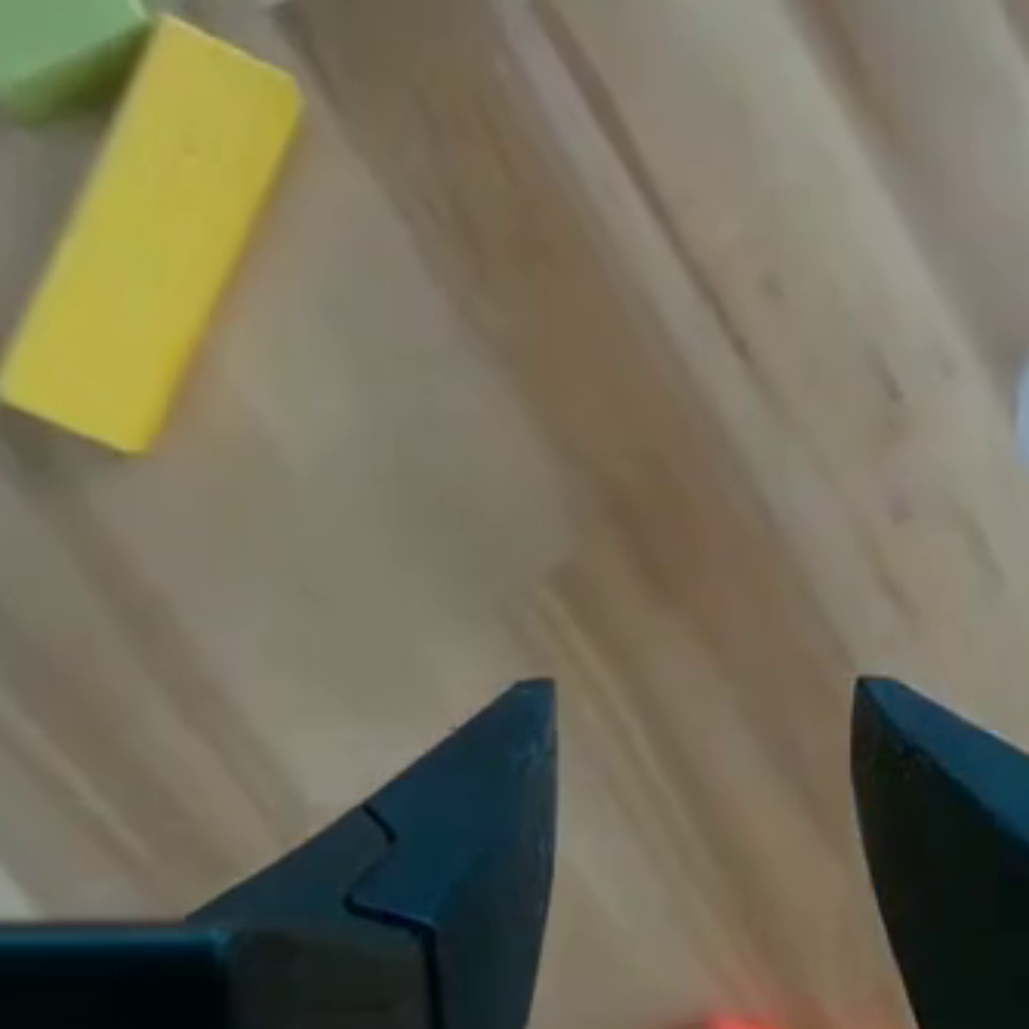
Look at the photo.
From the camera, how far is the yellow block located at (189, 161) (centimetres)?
17.4
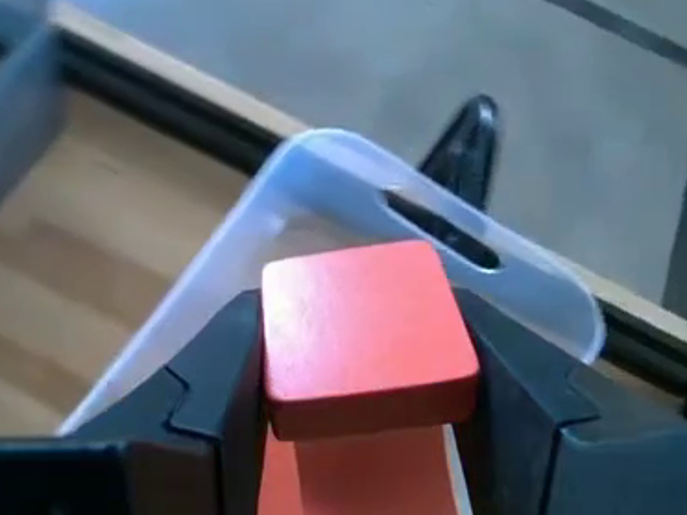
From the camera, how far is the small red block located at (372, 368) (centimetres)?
8.5
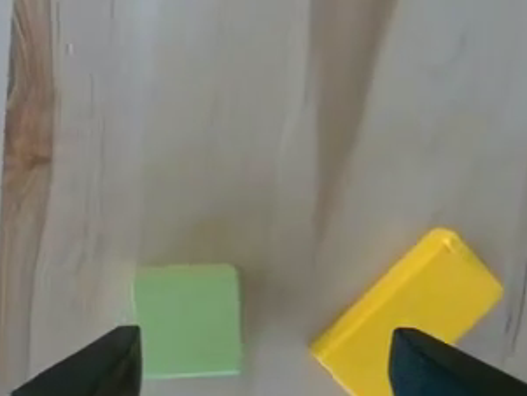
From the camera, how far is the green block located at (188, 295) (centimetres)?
17.0
